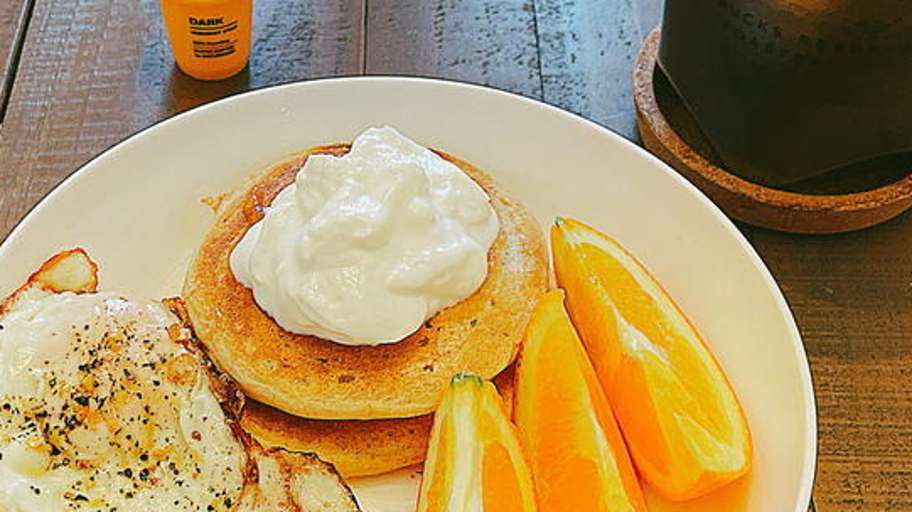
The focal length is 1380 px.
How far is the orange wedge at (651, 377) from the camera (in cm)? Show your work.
Opposite edges: (571, 218), (694, 499)
Physical span ~ 6.8 cm
Span in pixels = sqrt((694 - 571)**2 + (499 - 218)**2) = 307 px
Depth = focal length * physical span / span in pixels = 1380 * 6.8 / 307 = 30.6 cm
